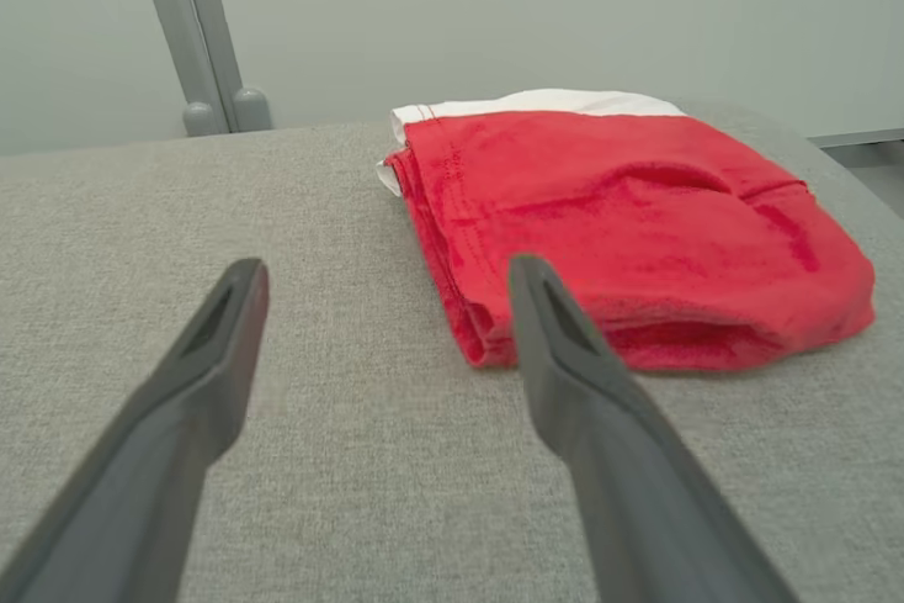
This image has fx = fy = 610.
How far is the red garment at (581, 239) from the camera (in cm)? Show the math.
Physical span ~ 16.6 cm
Opposite edges: (419, 235), (858, 248)
Apparent span = sqrt((858 - 419)**2 + (248 - 235)**2) = 439 px
Distance from the camera = focal length * physical span / apparent span = 610 * 16.6 / 439 = 23.1 cm
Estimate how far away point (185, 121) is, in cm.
71.6
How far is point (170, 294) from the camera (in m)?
0.27
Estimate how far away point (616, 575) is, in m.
0.07
